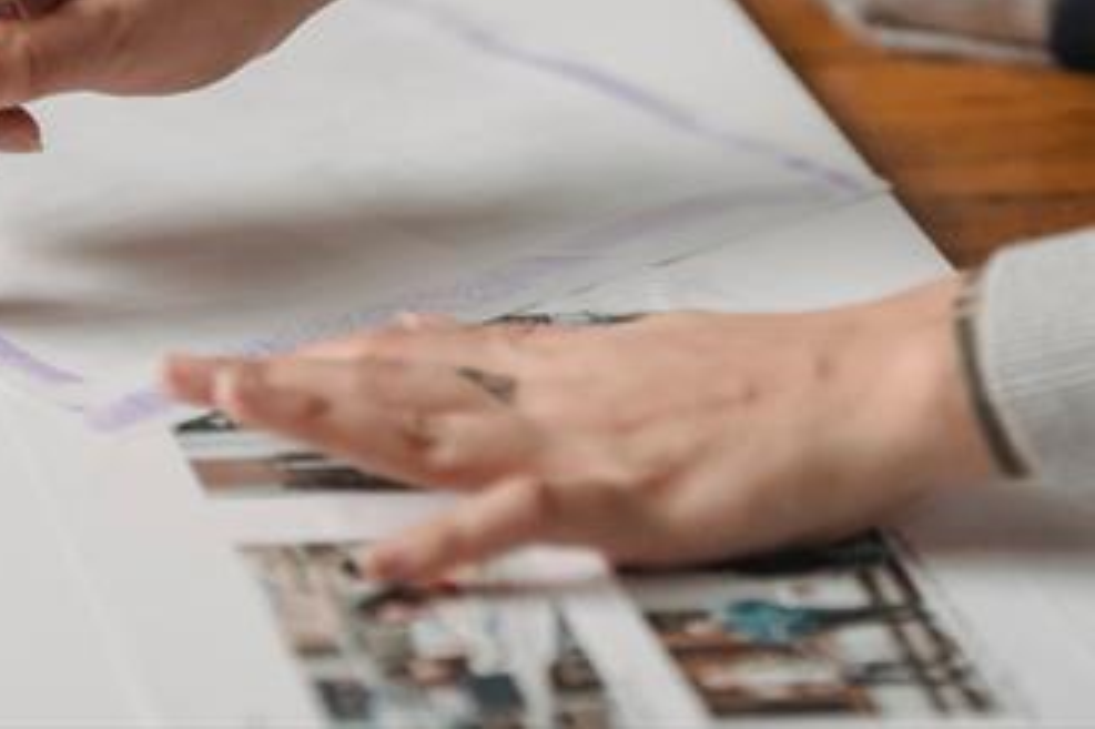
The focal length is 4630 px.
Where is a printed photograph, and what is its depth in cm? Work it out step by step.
Position in the image: (817, 637)
Opposite edges: (630, 594), (976, 667)
Size in the image = √((976 - 630)² + (667 - 594)²) = 354 px
True size ≈ 7.8 cm
Distance = focal length × true size / size in the image = 4630 × 7.8 / 354 = 102.0 cm
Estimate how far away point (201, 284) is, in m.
1.16
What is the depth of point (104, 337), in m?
1.13
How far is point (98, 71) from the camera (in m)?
1.13
